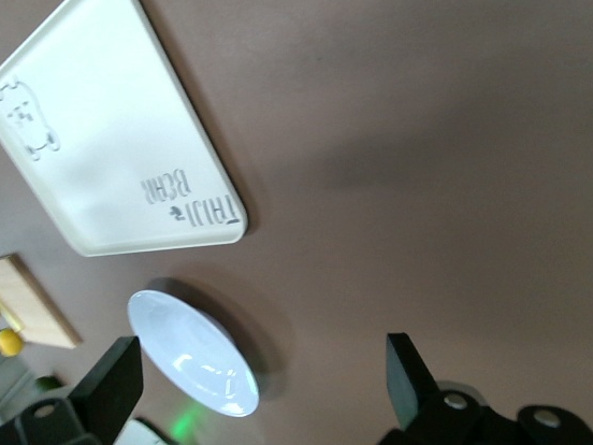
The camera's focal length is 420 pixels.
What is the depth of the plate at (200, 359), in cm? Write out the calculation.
Physical size: about 21.5 cm
Edges: (135, 294), (253, 412)
Apparent size = sqrt((253 - 135)^2 + (412 - 294)^2) = 167 px
Depth = focal length * physical size / apparent size = 420 * 21.5 / 167 = 54.1 cm
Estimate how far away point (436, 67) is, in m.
0.248
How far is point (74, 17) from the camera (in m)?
0.388
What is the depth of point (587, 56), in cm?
20.8
